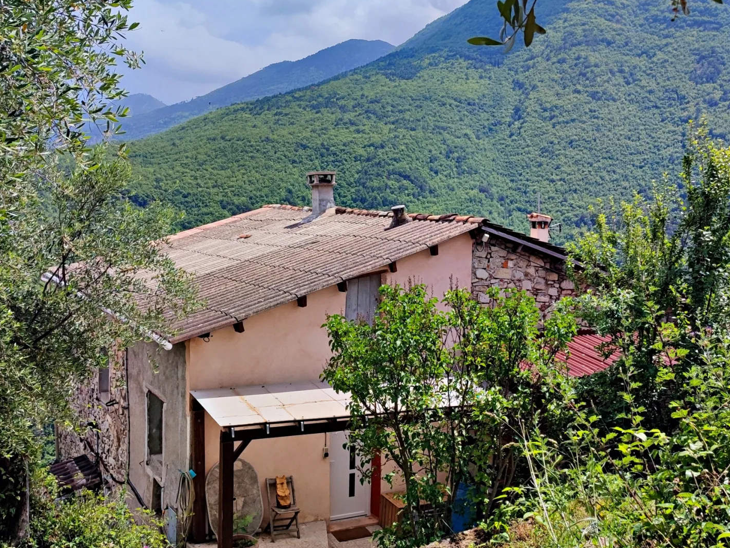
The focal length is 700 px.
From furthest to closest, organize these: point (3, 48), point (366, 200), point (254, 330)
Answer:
point (366, 200)
point (254, 330)
point (3, 48)

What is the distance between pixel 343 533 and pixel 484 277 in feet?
16.4

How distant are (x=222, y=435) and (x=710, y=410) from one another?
22.5 ft

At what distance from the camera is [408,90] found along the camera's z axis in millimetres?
46502

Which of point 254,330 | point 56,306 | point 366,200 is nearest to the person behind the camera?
point 56,306

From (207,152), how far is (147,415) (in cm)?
2441

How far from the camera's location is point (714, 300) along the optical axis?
685 cm

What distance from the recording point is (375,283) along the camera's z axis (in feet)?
38.2

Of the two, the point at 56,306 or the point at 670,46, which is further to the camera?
the point at 670,46

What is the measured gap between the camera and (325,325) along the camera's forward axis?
26.8 ft

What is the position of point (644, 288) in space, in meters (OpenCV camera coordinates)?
(2.92, 0.15, 7.13)

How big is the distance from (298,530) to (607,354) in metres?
6.45

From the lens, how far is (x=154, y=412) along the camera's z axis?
40.0ft

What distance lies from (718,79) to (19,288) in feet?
143

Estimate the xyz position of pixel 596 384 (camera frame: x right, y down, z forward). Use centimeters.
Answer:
(252, 120, 746)

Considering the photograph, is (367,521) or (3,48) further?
(367,521)

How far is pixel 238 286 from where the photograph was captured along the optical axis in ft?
38.8

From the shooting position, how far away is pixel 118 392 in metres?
13.9

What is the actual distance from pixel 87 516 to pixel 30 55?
589 cm

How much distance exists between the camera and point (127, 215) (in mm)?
7988

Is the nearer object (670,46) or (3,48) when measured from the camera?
(3,48)

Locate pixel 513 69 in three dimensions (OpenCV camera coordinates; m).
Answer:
(10.71, -14.69, 49.09)

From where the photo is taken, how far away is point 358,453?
25.1 ft
